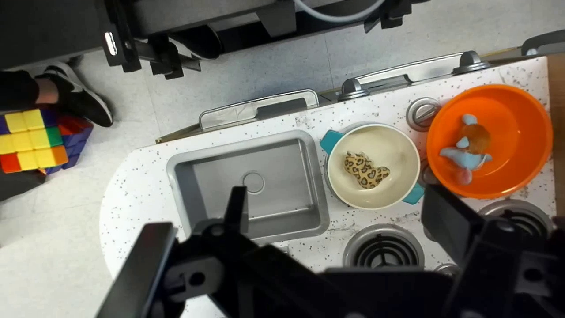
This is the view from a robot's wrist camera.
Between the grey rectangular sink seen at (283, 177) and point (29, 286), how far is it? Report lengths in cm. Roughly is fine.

138 cm

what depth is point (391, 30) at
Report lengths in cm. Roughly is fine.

103 cm

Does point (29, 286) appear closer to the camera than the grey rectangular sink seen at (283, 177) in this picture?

no

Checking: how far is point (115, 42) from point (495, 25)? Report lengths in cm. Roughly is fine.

112 cm

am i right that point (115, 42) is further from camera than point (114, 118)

no

